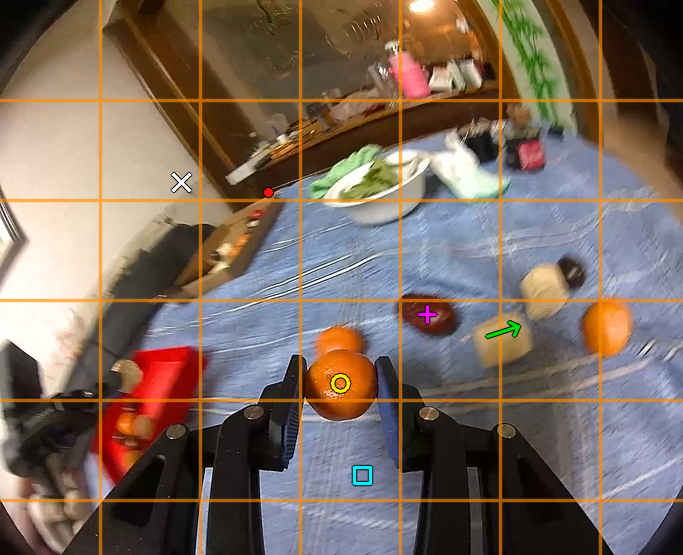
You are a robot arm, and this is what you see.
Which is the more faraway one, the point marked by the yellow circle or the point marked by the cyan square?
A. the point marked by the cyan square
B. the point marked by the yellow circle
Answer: A. the point marked by the cyan square
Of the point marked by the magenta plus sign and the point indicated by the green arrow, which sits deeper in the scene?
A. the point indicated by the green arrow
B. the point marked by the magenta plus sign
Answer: B. the point marked by the magenta plus sign
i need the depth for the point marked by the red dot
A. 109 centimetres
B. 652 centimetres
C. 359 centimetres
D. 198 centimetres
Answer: A. 109 centimetres
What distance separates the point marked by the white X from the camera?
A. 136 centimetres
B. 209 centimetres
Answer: A. 136 centimetres
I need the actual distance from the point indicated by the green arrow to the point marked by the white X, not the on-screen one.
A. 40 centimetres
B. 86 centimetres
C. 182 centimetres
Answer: C. 182 centimetres
